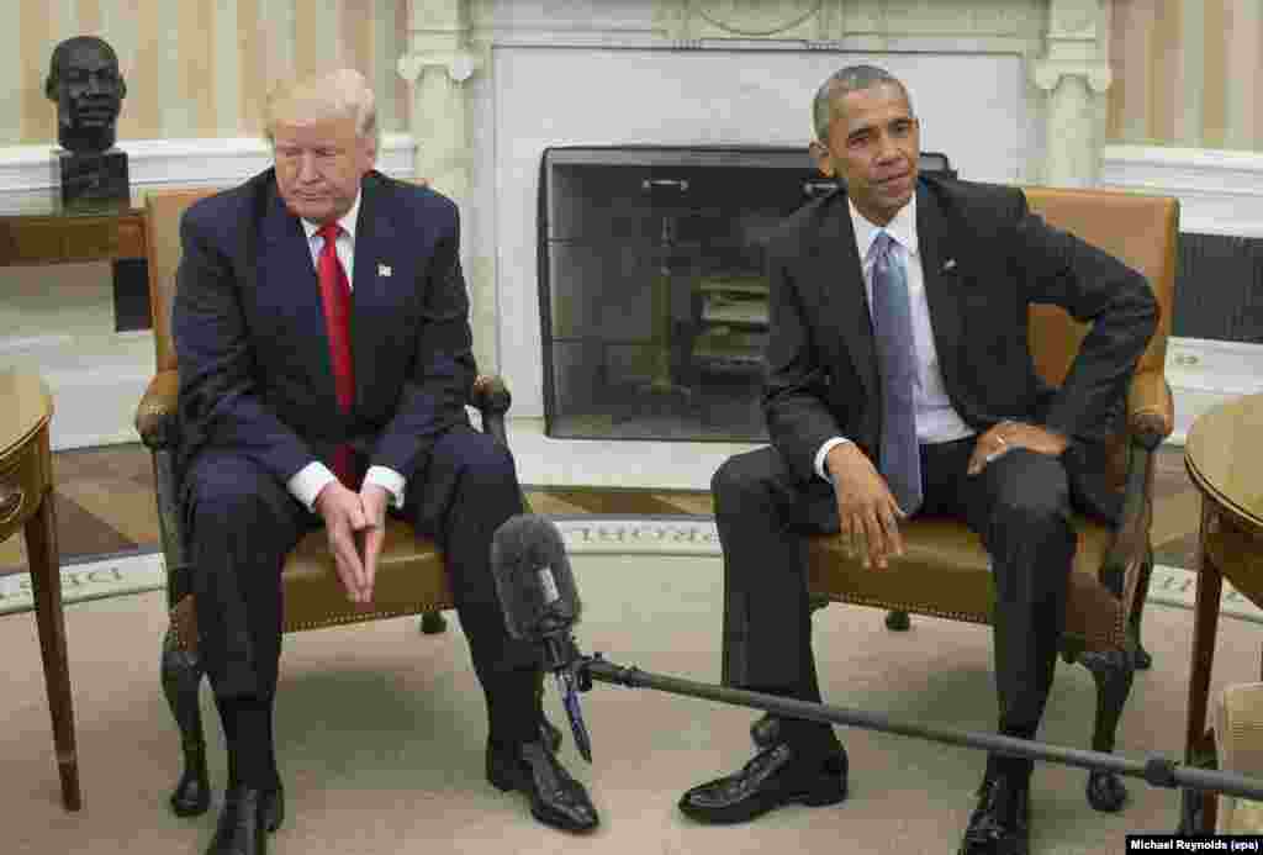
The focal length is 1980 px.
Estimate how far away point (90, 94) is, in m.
5.074
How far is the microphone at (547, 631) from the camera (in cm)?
137.8
